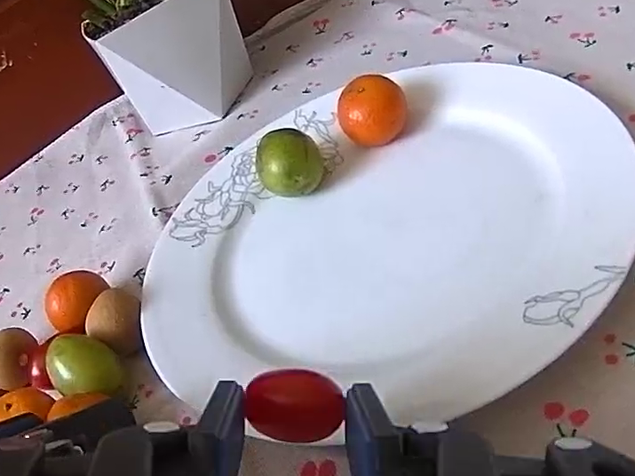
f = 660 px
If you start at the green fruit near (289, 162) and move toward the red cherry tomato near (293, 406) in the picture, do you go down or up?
Down
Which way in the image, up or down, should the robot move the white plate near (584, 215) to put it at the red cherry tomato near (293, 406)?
Down
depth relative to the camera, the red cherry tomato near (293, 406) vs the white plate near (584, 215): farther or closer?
Closer
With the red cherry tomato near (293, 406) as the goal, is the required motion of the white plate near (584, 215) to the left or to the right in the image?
Left
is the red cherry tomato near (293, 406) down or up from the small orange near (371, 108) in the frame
Down
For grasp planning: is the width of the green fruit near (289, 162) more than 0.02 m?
Yes
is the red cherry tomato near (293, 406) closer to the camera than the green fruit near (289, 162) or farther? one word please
Closer
